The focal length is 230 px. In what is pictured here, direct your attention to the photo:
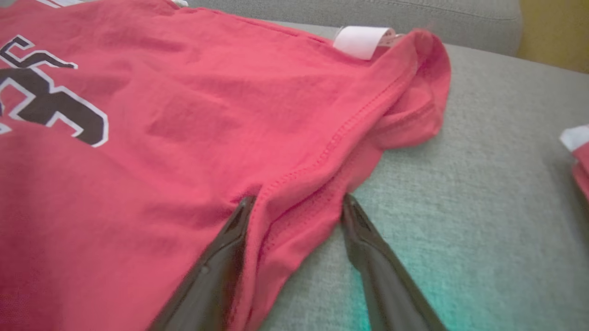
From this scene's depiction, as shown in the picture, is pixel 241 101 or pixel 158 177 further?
pixel 241 101

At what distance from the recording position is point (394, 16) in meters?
0.308

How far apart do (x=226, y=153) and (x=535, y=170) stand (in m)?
0.161

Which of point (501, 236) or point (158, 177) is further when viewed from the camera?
point (158, 177)

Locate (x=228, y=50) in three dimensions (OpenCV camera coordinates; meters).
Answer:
(-0.053, -0.107, 0.180)

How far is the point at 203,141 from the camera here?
5.37 inches

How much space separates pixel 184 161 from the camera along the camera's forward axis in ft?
0.419

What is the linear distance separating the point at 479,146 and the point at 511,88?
0.071m

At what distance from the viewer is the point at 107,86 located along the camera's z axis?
0.514ft

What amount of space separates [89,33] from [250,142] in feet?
0.654

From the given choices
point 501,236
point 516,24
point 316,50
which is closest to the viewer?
point 501,236

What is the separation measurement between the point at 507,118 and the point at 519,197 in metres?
0.056

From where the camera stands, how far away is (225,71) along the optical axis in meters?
0.162

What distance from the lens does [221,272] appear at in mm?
70

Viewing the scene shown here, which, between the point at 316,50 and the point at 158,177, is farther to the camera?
the point at 316,50

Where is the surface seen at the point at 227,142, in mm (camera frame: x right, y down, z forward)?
(-41, -25, 136)

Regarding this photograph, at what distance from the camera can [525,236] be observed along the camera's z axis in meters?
0.089

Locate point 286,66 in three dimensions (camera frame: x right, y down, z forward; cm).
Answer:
(-0.6, -8.5, 16.4)

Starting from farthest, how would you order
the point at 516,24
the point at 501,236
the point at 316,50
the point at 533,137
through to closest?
the point at 516,24
the point at 316,50
the point at 533,137
the point at 501,236

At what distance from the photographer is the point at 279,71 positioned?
158mm

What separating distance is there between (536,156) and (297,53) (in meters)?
0.163

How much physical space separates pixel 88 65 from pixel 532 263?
0.974 feet

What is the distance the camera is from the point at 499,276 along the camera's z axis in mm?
80
